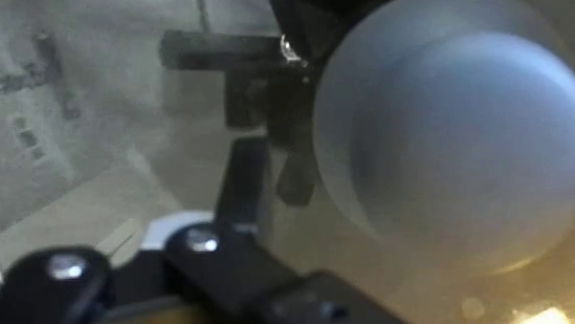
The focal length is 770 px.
(1) Work out how far the knob near column 476, row 139 is from the camera's viewpoint. Report lengths in inches. Roughly is fine. Just the number.
Solution: 6
(2) Need the closer of the point at column 67, row 160 and the point at column 447, row 143 to the camera.
Solution: point at column 447, row 143
(3) Compare the depth of the point at column 427, row 144 and the point at column 547, row 294. Which is farther?
Solution: point at column 547, row 294
(4) Tell me the distance from the camera to the point at column 177, row 29. Report lengths in inches. Roughly is fine. Just the number.
Solution: 8
(5) Length of the straight line joining the point at column 427, row 144 and the point at column 67, row 160 (inches)? Roughly is fine. Just the number.
Solution: 4
(6) Straight-line distance, the knob near column 476, row 139 to the point at column 123, row 180 (inches)? Roughly is fine. Just the number.
Solution: 4
(7) Give the depth of the point at column 37, row 47 relative to the camera. Report lengths in inches. Roughly is fine. Just the number.
Solution: 8
